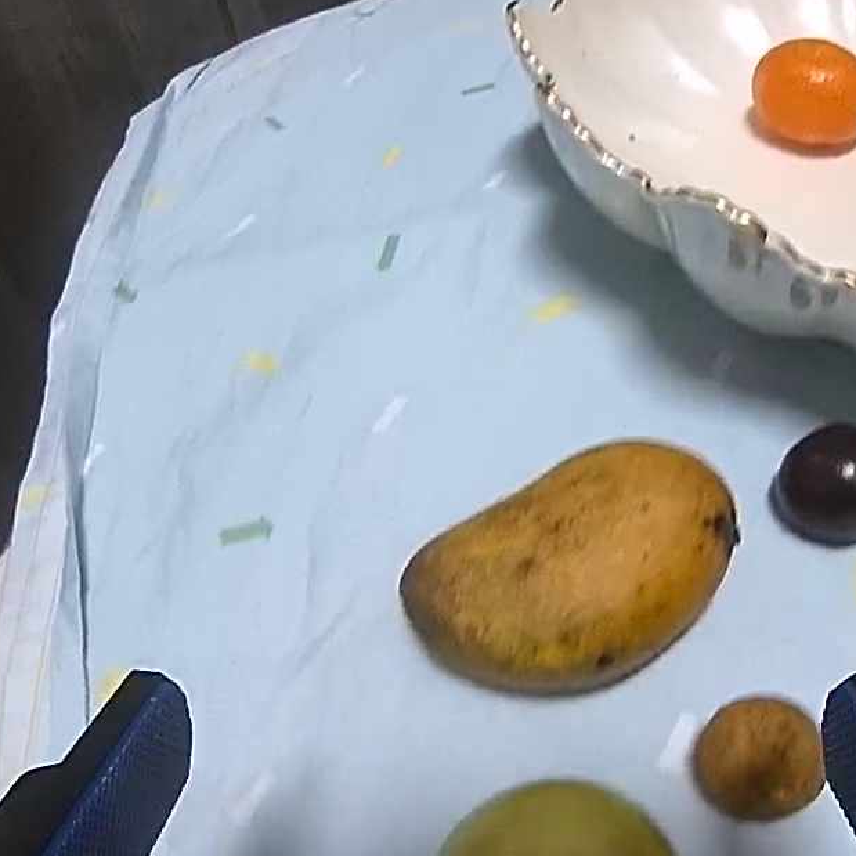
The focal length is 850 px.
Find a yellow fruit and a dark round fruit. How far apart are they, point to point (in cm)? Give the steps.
Yellow fruit: pixel (588, 570), depth ≈ 17.1 cm
Dark round fruit: pixel (827, 488), depth ≈ 19.4 cm
Offset across the image ≈ 6.2 cm
Depth offset = 19.4 - 17.1 = 2.3 cm
Total distance = √(offset across the image² + depth offset²) = √(6.2² + 2.3²) = 6.6 cm
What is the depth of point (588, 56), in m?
0.28
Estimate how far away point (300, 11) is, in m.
0.46
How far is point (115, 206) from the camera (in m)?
0.31
